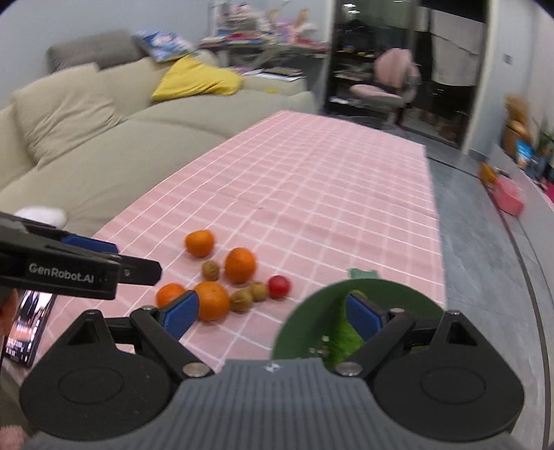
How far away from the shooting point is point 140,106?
1059 millimetres

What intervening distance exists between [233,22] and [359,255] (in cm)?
220.7

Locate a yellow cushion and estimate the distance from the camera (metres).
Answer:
(197, 81), 1.137 metres

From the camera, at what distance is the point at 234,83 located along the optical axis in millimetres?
1222

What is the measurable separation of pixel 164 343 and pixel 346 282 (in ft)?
0.689

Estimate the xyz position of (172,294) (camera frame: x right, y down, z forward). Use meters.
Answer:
(-0.112, 0.068, 0.266)

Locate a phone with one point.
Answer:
[24, 329]

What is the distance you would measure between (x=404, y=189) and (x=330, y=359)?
0.479m

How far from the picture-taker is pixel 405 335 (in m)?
0.073

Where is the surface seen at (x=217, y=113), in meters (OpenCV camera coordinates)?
(-0.224, -0.472, 0.929)

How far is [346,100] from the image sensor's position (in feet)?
7.817

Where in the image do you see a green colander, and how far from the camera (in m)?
(319, 312), 0.247 m

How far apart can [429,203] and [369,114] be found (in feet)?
7.217

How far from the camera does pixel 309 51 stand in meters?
1.917

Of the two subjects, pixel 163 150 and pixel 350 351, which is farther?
pixel 163 150

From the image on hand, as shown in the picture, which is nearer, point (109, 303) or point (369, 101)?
point (109, 303)

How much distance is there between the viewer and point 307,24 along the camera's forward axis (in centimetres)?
207.1

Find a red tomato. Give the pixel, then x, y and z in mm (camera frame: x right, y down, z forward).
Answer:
[279, 286], at (6, 66, 312)

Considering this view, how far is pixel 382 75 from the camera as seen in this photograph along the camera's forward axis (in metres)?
1.854

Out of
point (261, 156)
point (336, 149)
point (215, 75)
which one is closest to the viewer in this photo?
point (261, 156)

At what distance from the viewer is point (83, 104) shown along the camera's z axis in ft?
2.321
